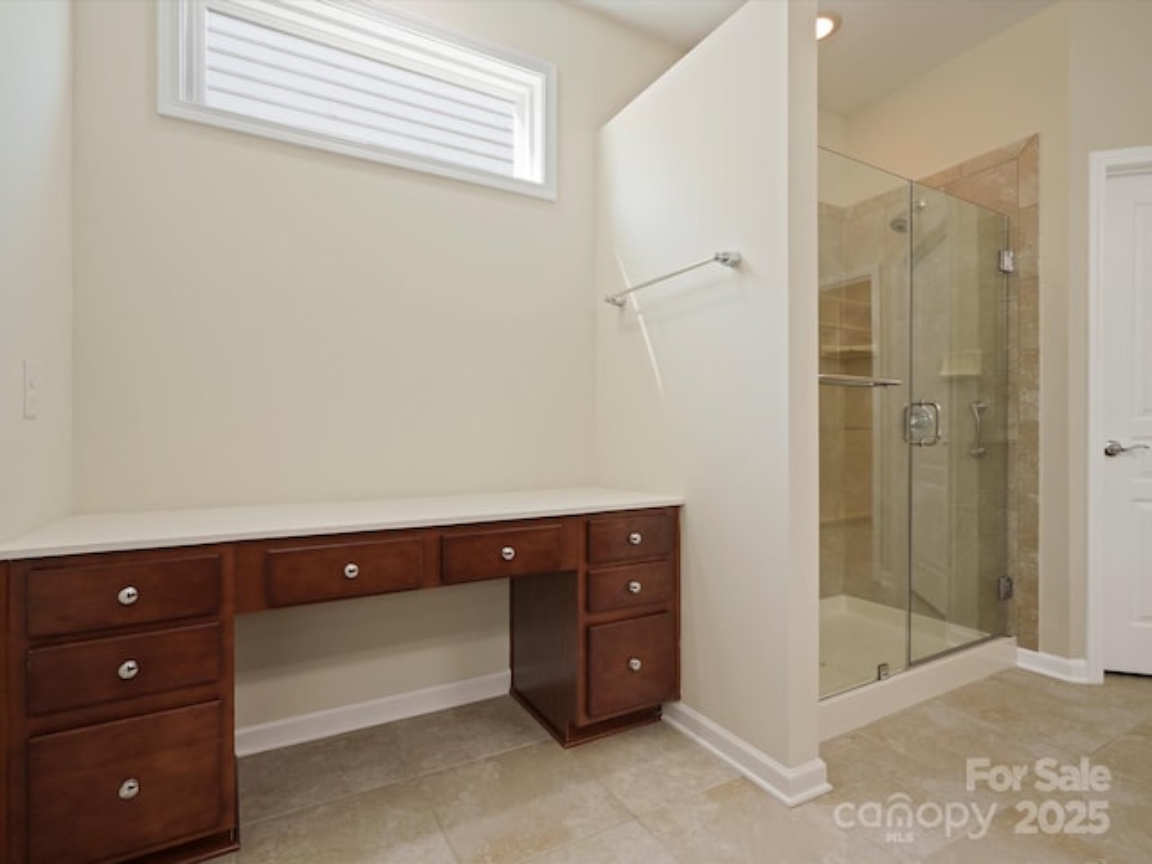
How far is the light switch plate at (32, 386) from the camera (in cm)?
145.4
